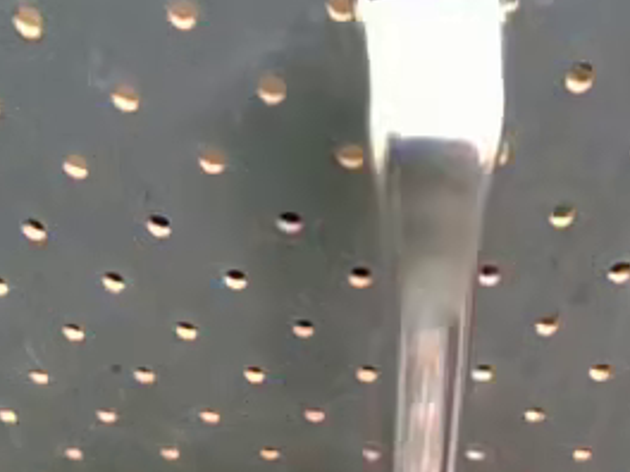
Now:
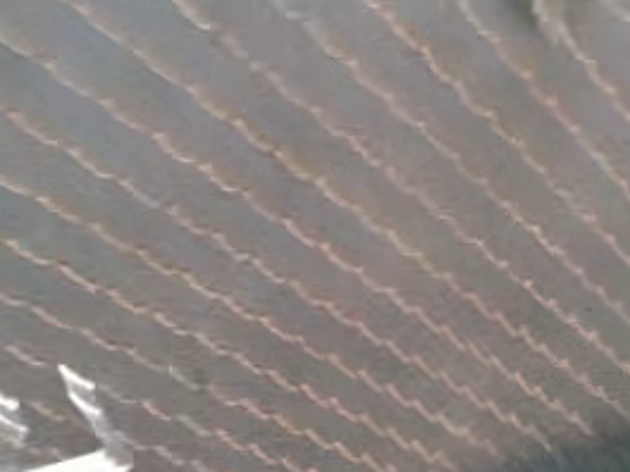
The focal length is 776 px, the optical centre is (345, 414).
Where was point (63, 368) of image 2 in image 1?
out of view
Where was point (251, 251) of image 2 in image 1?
out of view
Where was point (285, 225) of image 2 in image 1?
out of view
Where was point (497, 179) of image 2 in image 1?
out of view
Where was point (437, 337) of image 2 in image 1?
out of view
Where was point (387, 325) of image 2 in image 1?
out of view
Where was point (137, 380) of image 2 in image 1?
out of view
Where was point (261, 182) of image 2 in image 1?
out of view
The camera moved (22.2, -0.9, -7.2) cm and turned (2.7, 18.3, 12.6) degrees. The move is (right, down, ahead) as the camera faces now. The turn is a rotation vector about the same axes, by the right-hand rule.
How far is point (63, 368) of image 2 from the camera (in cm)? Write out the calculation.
Same point in image 1: out of view, so can't triangulate
Depth ≈ 28.7 cm
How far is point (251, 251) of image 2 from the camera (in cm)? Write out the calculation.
Same point in image 1: out of view, so can't triangulate
Depth ≈ 27.9 cm
